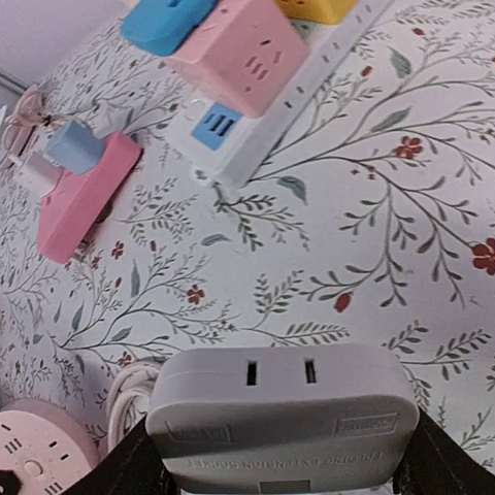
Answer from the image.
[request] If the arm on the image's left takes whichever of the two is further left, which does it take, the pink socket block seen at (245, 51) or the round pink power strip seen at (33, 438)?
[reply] the round pink power strip
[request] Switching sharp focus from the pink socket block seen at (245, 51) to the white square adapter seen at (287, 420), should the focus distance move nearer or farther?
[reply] nearer
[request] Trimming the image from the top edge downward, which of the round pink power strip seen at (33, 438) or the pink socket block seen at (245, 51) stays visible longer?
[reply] the round pink power strip
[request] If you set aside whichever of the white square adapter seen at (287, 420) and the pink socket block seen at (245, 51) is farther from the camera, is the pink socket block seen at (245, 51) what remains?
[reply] no
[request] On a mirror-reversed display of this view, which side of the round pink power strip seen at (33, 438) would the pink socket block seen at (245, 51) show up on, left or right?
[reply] left
